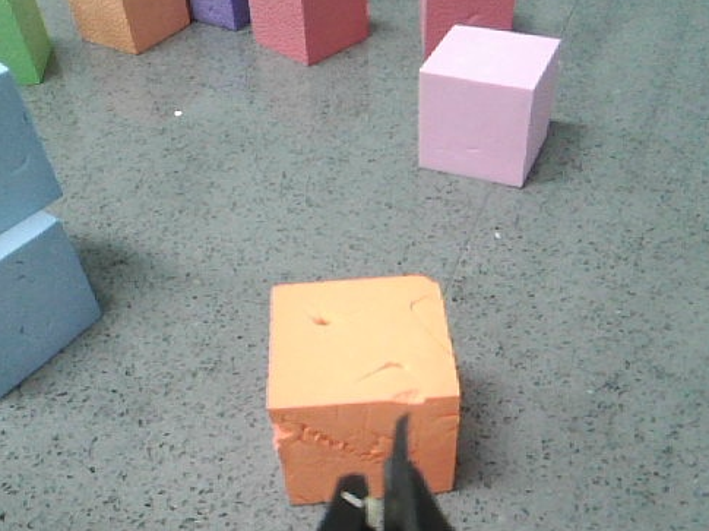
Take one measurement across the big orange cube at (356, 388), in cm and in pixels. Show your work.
Physical size: about 6.2 cm
Opposite edges: (268, 395), (458, 382)
Size in pixels = sqrt((458 - 268)^2 + (395 - 382)^2) = 190 px
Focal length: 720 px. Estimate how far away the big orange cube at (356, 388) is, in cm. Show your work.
Distance = focal length * physical size / size in pixels = 720 * 6.2 / 190 = 23.5 cm
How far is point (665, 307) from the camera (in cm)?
33.9
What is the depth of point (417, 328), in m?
0.25
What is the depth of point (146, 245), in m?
0.38
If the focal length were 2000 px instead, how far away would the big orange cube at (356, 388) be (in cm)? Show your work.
Distance = focal length * physical size / size in pixels = 2000 * 6.2 / 190 = 65.3 cm
